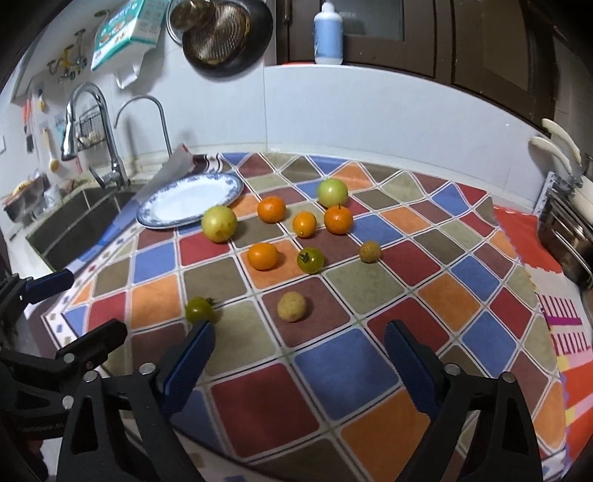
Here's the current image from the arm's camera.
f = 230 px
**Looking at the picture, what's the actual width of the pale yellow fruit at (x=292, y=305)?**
Looks like 1.1 inches.

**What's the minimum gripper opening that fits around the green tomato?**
Looks like 1.2 inches.

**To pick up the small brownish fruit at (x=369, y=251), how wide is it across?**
Best guess: 1.1 inches.

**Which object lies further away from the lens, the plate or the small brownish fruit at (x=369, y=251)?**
I'd go with the plate.

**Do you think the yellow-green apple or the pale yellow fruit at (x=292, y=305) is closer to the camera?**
I'd say the pale yellow fruit.

